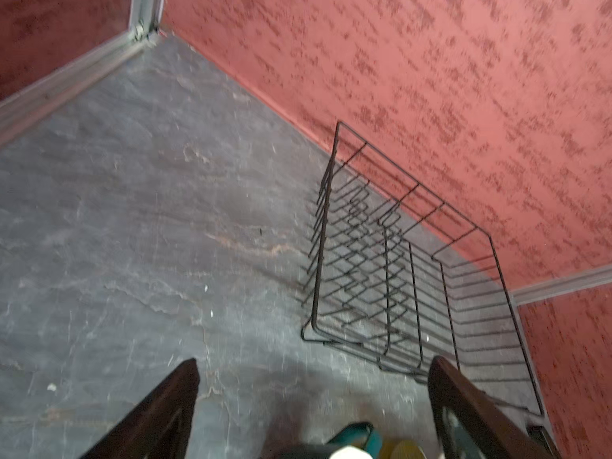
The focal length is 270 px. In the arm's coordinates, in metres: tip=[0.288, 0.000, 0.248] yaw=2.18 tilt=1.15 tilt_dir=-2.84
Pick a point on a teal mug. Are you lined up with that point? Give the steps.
Teal mug: pixel (356, 436)
Spot straight below the gripper: (170, 401)
Offset right in the image ≈ 0.167 m
Offset up in the image ≈ -0.029 m
Image right, in the arm's axes = (cos(yaw), sin(yaw)) = (cos(2.18), sin(2.18)) = (-0.572, 0.820)
Image up, in the arm's axes = (-sin(yaw), cos(yaw)) = (-0.820, -0.572)
Move = offset right · image right + offset up · image up = 0.167 · (-0.572, 0.820) + (-0.029) · (-0.820, -0.572) = (-0.072, 0.154) m
Target = tip + move = (0.288, 0.000) + (-0.072, 0.154) = (0.216, 0.154) m
Length of the move = √((-0.072)² + 0.154²) = 0.170 m
Lined up (within 0.02 m)? 0.170 ≥ 0.02, so no
